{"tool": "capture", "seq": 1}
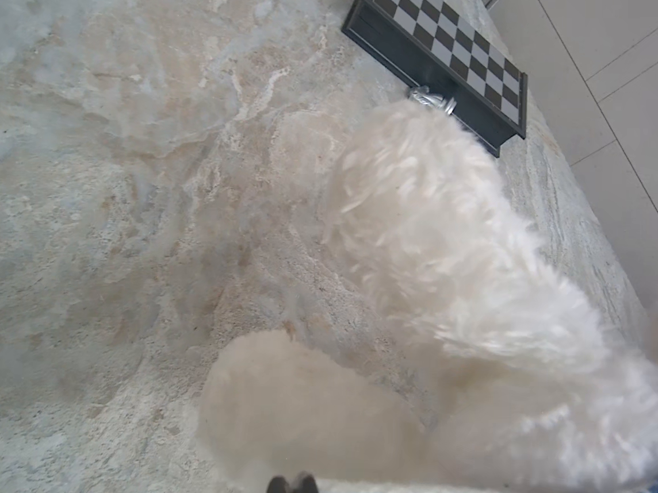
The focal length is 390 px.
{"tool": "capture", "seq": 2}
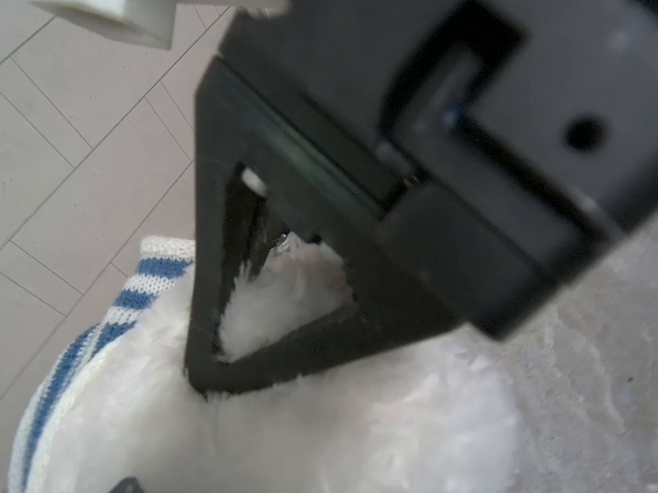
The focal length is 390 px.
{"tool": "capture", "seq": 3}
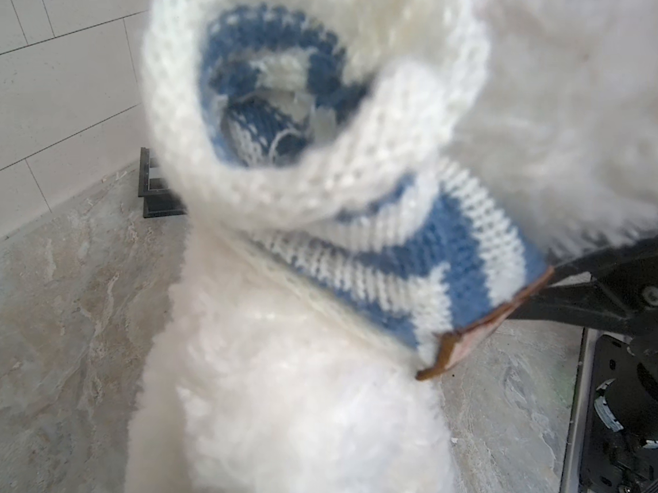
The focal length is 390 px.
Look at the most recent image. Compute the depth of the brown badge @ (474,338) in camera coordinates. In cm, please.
The camera is 7.9 centimeters from the brown badge @ (474,338).

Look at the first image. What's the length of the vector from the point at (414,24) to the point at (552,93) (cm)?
Roughly 35.2 centimeters in a straight line.

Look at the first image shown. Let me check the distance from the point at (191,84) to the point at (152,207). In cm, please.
It's about 11.7 centimeters.

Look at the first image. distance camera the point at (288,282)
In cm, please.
Its depth is about 29.8 centimeters.

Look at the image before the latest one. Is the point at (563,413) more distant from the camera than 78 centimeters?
No.

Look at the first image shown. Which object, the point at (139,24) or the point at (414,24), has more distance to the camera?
The point at (414,24) is farther.

